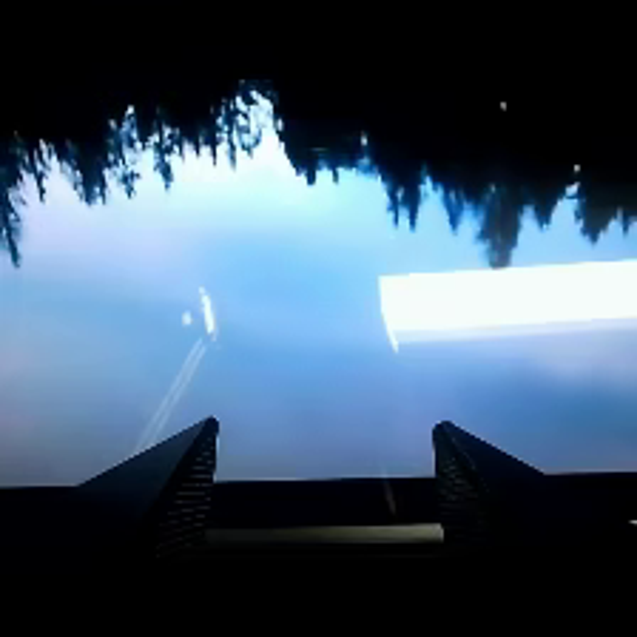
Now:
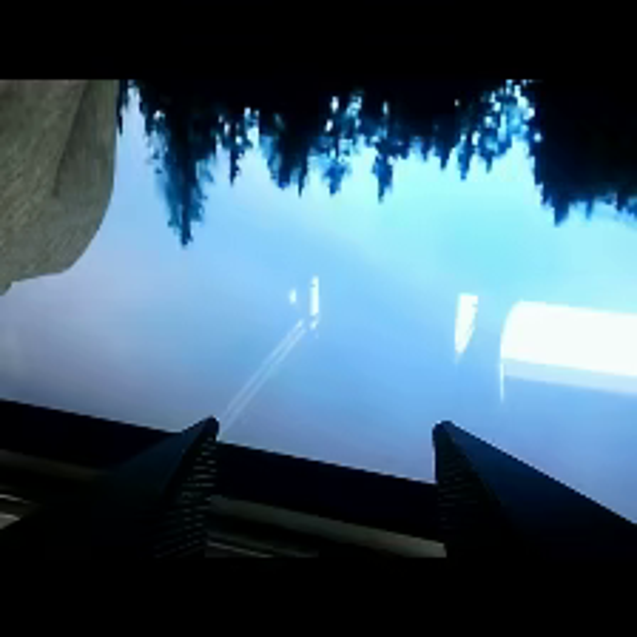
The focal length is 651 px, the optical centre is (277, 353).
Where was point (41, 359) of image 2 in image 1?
out of view
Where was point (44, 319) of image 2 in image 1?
out of view
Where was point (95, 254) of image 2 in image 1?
out of view
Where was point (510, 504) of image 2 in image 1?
on the gripper
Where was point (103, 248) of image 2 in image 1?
out of view
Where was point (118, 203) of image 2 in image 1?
out of view
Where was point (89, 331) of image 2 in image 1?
out of view
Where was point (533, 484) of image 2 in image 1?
on the gripper
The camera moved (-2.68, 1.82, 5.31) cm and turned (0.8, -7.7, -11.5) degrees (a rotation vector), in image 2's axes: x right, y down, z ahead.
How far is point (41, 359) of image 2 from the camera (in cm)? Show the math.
In image 1: out of view, so can't triangulate
Depth ≈ 37.4 cm
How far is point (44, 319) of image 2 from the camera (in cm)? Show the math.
In image 1: out of view, so can't triangulate
Depth ≈ 36.1 cm
